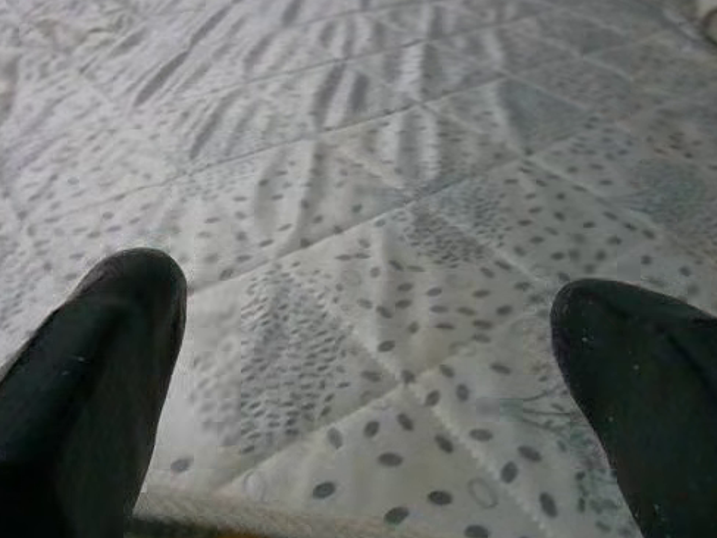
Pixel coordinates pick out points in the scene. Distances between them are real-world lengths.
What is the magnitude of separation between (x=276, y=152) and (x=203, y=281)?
0.132m

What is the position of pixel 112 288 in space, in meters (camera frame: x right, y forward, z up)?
(-0.034, 0.081, -0.003)

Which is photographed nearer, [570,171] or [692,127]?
[570,171]

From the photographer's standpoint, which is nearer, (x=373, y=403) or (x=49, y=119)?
(x=373, y=403)

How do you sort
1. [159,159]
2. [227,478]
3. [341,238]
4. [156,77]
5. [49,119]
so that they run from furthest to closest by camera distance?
[156,77]
[49,119]
[159,159]
[341,238]
[227,478]

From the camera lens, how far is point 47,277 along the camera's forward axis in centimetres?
30.3

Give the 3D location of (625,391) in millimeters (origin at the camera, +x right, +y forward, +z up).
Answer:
(37, 84, -17)

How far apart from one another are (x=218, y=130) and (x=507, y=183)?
0.672 ft

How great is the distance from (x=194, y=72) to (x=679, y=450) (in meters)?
0.495

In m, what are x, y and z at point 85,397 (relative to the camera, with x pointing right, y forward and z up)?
(-0.029, 0.063, -0.014)

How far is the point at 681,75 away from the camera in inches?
20.82

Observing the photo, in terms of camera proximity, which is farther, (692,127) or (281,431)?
(692,127)

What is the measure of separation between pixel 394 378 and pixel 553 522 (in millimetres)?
83

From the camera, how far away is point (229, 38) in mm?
553

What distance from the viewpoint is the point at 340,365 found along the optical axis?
26.7cm

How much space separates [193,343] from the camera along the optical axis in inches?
10.73

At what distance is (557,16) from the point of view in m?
0.633

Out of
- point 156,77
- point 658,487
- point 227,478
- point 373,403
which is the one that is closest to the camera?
point 658,487

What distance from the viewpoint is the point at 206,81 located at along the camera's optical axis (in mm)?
482

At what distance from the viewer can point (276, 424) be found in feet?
0.797

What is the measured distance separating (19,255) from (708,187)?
422 millimetres

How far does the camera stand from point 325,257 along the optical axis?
320mm

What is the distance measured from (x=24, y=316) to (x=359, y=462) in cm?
17.7
